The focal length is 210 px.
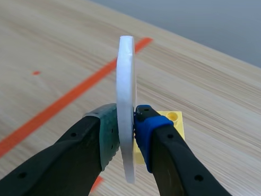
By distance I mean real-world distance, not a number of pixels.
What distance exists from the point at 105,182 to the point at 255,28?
1.105m

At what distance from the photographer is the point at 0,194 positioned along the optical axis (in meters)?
0.056

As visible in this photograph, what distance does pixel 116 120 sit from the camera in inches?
4.60

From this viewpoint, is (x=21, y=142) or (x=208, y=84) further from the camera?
(x=208, y=84)

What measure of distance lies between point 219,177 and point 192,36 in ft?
2.952

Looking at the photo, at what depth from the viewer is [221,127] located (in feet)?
1.003

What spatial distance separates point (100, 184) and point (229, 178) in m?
0.160

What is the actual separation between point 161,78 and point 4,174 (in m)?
0.270

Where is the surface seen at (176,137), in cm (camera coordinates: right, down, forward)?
(1.9, 1.7, 8.6)

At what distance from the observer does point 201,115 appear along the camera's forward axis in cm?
32.1

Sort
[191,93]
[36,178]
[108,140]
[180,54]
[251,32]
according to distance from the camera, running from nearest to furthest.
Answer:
[36,178], [108,140], [191,93], [180,54], [251,32]

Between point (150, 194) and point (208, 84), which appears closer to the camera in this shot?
point (150, 194)

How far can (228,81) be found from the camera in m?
0.387

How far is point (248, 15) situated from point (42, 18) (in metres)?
0.915

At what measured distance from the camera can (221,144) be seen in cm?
28.4

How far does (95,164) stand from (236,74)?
392 millimetres

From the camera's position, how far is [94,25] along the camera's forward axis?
0.493m

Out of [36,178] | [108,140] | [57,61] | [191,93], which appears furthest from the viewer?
[57,61]

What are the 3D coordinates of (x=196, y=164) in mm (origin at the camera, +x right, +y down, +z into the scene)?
(22, 22, 68)

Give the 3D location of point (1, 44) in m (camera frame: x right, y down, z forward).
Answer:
(-0.241, -0.099, 0.410)

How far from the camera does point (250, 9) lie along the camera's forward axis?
0.933 metres

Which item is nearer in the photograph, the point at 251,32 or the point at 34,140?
the point at 34,140

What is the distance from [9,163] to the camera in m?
0.246
